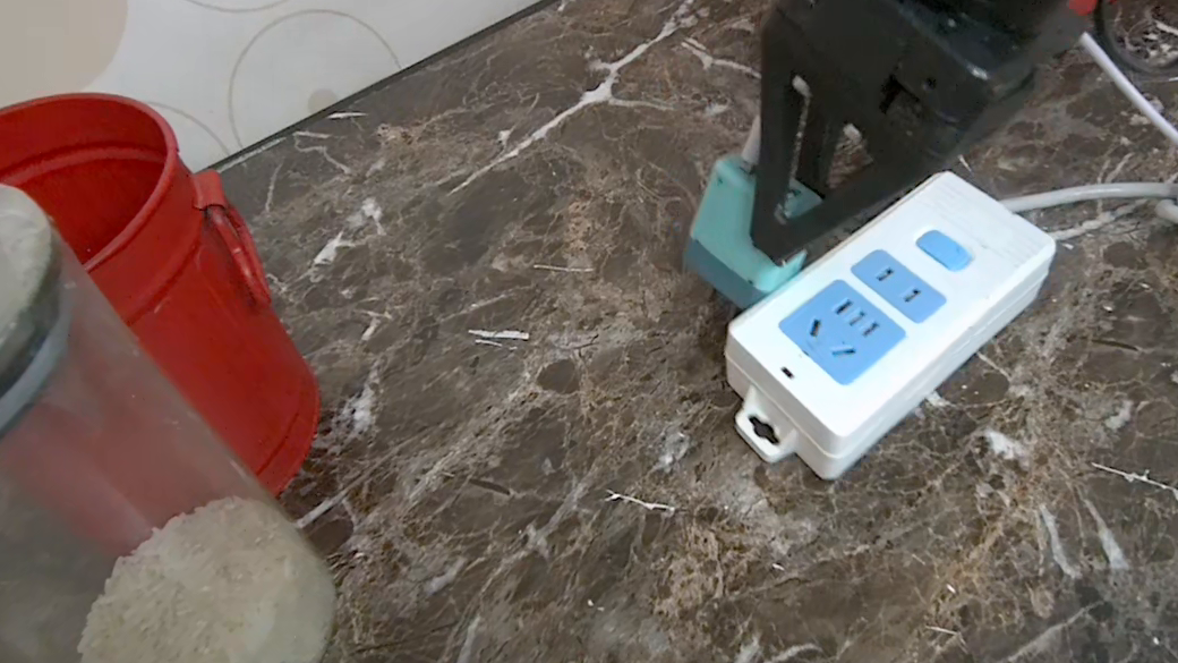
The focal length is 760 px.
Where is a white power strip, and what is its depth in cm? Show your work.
Pixel: (895, 306)
Edges: (742, 437), (1001, 206)
Span in pixels = sqrt((1001 - 742)**2 + (437 - 206)**2) = 347 px
Physical span ~ 13.1 cm
Depth = focal length * physical span / span in pixels = 760 * 13.1 / 347 = 28.7 cm
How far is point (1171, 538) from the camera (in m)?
0.254
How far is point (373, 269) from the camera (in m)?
0.350
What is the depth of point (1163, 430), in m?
0.279
